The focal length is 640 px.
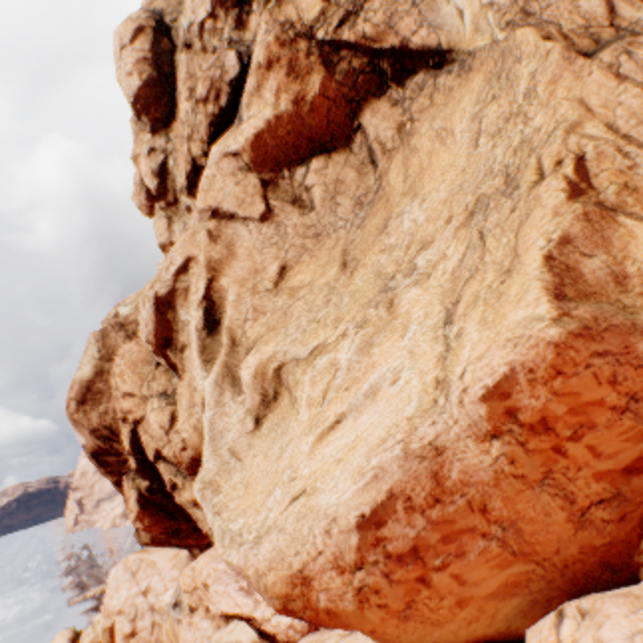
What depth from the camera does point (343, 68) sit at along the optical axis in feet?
62.3

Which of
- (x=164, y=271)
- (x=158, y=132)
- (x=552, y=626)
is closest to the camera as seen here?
(x=552, y=626)

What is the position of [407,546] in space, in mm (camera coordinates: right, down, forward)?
(1484, 3924, 10757)

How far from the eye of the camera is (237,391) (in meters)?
14.8

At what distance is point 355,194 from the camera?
1788cm

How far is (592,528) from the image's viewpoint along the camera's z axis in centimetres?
1134

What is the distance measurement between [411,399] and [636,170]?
675 centimetres

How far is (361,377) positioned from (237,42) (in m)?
12.8

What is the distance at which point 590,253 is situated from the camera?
39.1 ft

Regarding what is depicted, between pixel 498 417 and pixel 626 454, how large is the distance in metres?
2.63

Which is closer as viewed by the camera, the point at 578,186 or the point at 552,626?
the point at 552,626

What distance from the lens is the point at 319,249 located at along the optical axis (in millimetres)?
16945

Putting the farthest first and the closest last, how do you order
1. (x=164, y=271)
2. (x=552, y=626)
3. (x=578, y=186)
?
(x=164, y=271) > (x=578, y=186) > (x=552, y=626)

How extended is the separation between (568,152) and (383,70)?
302 inches

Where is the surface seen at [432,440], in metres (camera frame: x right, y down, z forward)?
(1.95, 2.11, 10.99)

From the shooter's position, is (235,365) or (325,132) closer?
(235,365)

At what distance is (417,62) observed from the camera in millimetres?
18962

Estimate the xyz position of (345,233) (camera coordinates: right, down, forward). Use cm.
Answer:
(63, -226, 1710)

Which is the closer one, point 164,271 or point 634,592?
point 634,592

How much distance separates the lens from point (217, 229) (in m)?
18.0

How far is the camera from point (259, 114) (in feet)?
61.3

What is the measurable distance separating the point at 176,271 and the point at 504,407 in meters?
10.4

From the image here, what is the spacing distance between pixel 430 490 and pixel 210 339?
7805 millimetres
